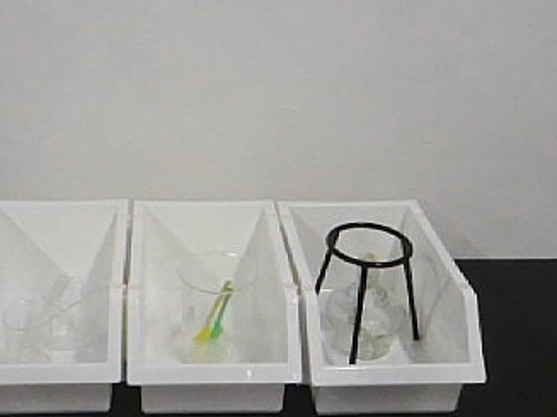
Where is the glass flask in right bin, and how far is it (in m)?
(382, 332), 0.850 m
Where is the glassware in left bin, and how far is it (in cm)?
(33, 329), 87.6 cm
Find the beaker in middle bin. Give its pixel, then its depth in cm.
(208, 295), 93.7 cm
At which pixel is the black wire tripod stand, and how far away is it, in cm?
(351, 225), 91.5 cm
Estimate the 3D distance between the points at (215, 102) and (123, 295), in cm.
27.5
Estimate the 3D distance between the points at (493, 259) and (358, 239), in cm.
21.9
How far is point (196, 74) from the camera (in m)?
0.92
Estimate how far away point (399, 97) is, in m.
0.94
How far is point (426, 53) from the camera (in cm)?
91.7
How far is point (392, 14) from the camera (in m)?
0.90
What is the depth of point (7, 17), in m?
0.89
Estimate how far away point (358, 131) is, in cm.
95.1
